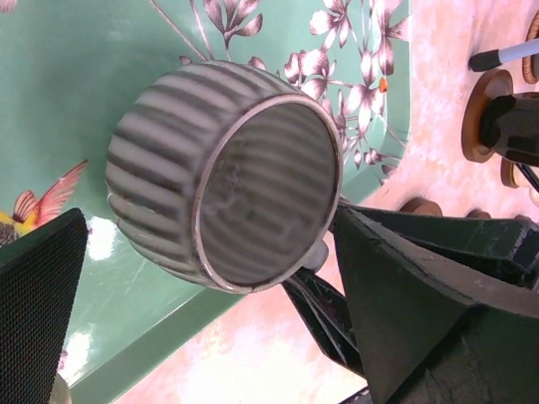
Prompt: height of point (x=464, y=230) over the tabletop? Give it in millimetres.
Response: ~129 millimetres

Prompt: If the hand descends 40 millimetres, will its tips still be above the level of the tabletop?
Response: yes

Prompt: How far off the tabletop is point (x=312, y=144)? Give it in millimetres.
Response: ~78 millimetres

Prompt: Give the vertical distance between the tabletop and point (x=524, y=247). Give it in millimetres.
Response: ~153 millimetres

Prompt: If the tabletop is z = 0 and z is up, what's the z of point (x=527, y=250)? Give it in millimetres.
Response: ~154 millimetres

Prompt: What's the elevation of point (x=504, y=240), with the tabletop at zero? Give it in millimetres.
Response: ~146 millimetres

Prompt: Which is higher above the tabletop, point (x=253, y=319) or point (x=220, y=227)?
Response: point (x=220, y=227)

